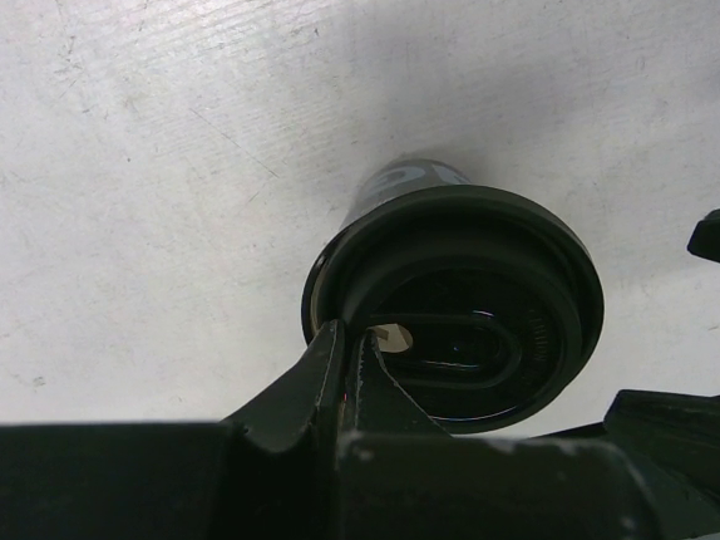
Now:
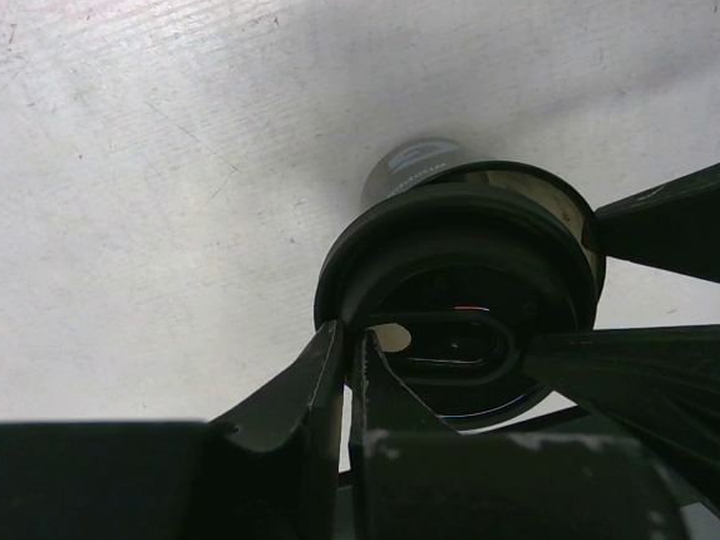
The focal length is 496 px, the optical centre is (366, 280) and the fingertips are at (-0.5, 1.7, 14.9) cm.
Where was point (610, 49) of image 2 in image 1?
[652, 58]
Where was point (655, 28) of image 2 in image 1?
[701, 36]
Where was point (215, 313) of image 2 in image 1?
[249, 312]
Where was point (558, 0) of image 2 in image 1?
[599, 9]
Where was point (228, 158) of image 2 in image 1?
[267, 163]
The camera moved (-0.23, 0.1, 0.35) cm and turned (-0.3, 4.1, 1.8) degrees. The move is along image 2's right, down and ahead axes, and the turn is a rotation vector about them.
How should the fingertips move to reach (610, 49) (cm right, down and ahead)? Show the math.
In image 1: (652, 58)
Lens distortion: small, but the shift is too small to rely on once the turn is undone
Depth by eye ≈ 22.0 cm
Right of the camera ≈ 11.0 cm
Down from the camera ≈ -10.4 cm
Offset = (right, down, depth) - fingertips = (11.0, -10.4, 22.0) - (-0.5, 1.7, 14.9) = (11.5, -12.1, 7.1) cm
Would the fingertips close on that exact spot? no
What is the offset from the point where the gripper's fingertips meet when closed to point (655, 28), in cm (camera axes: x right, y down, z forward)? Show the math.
In image 1: (701, 36)
Lens distortion: small
With the camera's turn undone = (701, 36) rotated by (0.3, -4.1, -1.8) degrees = (645, 34)
Shift in x = 645 - 655 = -10 px
Pixels from centre = 645 - 366 = 279 px
Depth = (focal length * move right - pixels from centre * move ahead) / shift = (496 * (-0.23) - 279 * 0.35) / (-10) = (-114.08 - 97.65) / (-10) = -211.73 / (-10) = 21.2 cm
Right of the camera ≈ 12.6 cm
Down from the camera ≈ -11.0 cm
Offset = (right, down, depth) - fingertips = (12.6, -11.0, 21.2) - (-0.5, 1.7, 14.9) = (13.1, -12.7, 6.3) cm
Would the fingertips close on that exact spot? no
